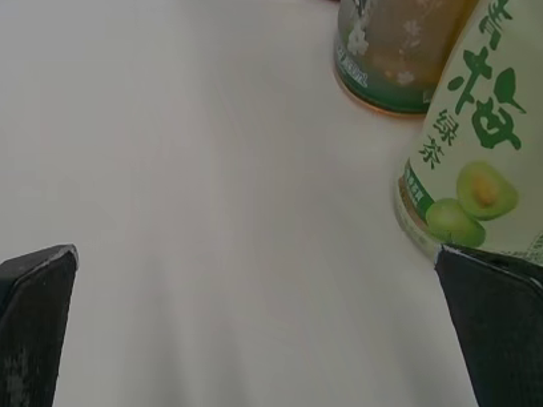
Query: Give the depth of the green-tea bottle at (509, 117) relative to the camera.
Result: 5.4 in
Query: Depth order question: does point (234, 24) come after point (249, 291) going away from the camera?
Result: Yes
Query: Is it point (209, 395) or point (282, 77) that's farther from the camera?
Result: Point (282, 77)
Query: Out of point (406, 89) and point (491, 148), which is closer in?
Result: Point (491, 148)
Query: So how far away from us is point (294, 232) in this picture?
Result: 8.0 in
